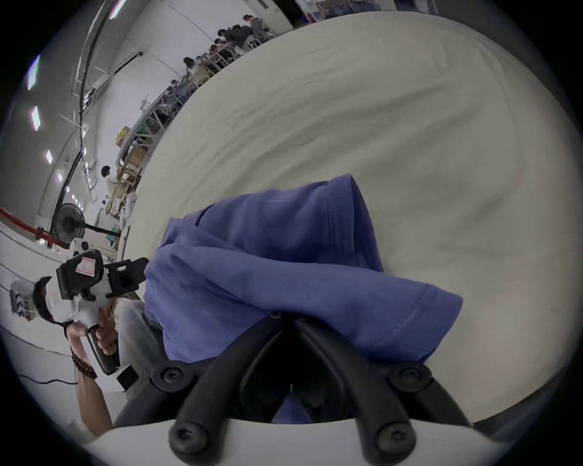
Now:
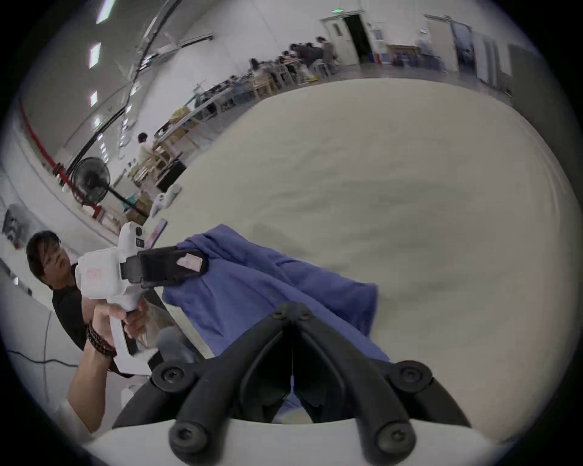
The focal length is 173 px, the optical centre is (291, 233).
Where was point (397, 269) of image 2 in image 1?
[239, 161]
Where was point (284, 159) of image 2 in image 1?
[190, 131]
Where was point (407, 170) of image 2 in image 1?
[269, 85]
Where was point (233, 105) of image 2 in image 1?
[182, 108]
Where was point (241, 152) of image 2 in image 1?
[170, 143]
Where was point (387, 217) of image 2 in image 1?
[240, 128]
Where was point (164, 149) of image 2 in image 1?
[129, 174]
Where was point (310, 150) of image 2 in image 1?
[206, 115]
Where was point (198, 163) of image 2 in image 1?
[149, 167]
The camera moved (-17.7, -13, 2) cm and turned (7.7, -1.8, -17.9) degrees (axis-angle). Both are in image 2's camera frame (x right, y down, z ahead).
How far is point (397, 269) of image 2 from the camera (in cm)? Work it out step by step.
Match in image 1: (239, 161)
Lens distortion: too large to triangulate
Estimated depth ~ 20.2 cm
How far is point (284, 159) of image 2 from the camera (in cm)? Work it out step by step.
Match in image 1: (190, 131)
Lens distortion: too large to triangulate
Estimated depth ~ 45.2 cm
